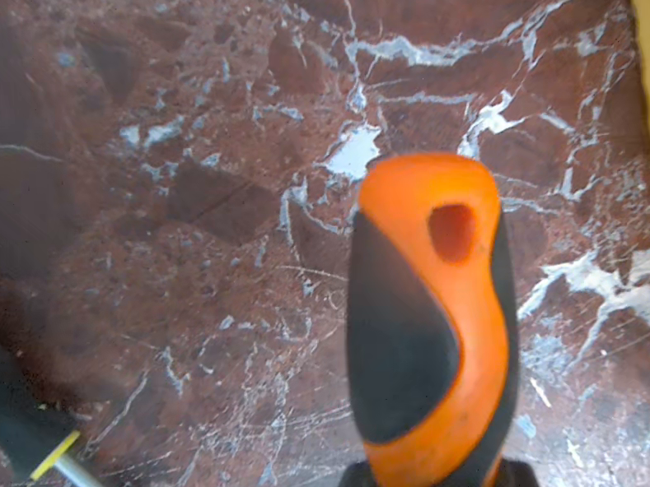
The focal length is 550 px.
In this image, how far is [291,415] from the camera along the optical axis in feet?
0.629

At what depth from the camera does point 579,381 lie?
0.191 metres

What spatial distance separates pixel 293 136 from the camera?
19.1 centimetres

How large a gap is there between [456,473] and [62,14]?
0.597 feet

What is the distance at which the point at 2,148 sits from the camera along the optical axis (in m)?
0.192

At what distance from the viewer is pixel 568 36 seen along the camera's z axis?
0.191 metres

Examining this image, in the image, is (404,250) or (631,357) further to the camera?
(631,357)

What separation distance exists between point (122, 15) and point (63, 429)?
0.390ft

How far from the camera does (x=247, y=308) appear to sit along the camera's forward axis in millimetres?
192

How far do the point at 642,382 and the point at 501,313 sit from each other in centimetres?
15.5

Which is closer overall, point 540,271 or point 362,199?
point 362,199

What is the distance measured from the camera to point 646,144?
0.191m

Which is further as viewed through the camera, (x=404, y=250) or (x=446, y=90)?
(x=446, y=90)

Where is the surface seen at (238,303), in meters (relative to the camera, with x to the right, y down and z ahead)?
(-0.026, 0.017, 0.192)

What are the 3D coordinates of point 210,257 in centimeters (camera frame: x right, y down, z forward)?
(-3.5, 0.3, 19.2)

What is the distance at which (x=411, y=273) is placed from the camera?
72mm

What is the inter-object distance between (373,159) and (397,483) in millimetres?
127

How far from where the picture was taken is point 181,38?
0.628 feet

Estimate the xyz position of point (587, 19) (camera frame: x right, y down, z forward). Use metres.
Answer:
(0.100, -0.080, 0.190)

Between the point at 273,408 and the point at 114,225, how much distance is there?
0.243ft

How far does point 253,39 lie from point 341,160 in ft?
0.159
